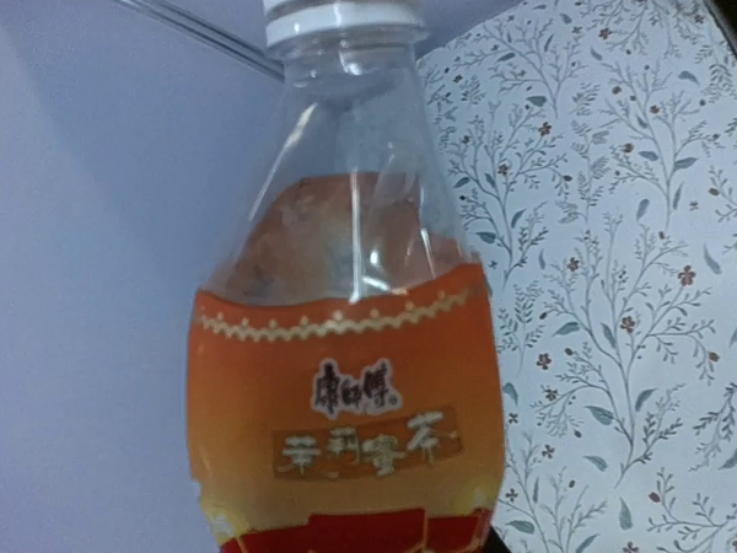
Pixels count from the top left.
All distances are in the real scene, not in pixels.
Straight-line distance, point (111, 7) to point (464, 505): 894 millimetres.
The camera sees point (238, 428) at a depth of 50 millimetres.
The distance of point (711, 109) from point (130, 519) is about 893 millimetres.
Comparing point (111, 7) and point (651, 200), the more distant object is point (111, 7).
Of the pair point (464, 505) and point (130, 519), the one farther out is point (130, 519).
